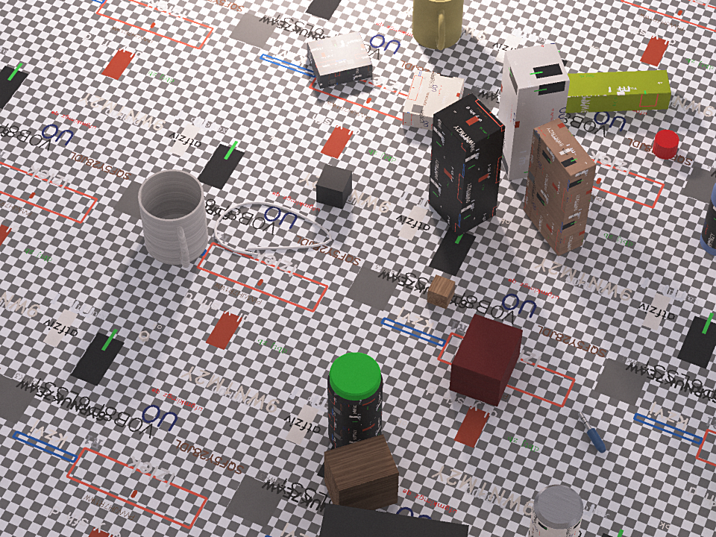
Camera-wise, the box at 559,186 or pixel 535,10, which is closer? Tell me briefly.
Pretty sure it's the box at 559,186.

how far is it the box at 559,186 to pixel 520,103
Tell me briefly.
My estimate is 0.13 meters.

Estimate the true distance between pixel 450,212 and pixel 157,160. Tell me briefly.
Somewhere around 0.44 meters.

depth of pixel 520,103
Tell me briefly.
Its depth is about 2.50 meters.

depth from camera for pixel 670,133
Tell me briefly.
Estimated at 2.66 meters.

